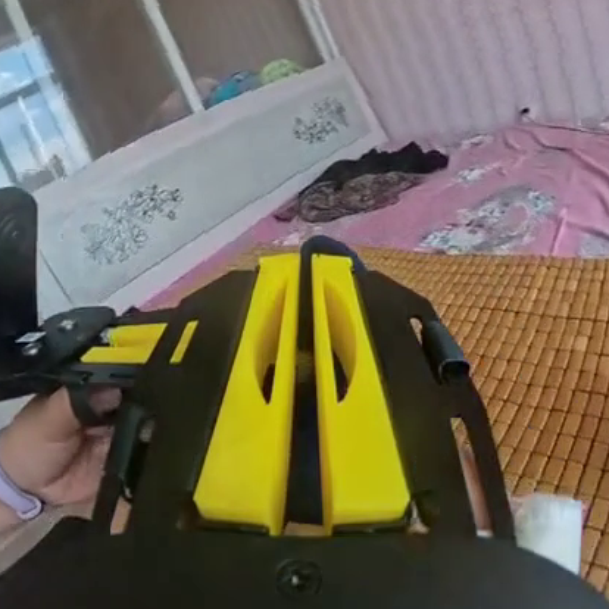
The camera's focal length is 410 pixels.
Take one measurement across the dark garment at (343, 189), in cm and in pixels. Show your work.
Physical span ≈ 70.1 cm
Edge pixels: (277, 212), (446, 156)
Span in pixels = √((446 - 277)² + (212 - 156)²) = 178 px
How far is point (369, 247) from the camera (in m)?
1.105
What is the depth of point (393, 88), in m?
1.933
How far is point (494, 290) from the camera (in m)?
0.735
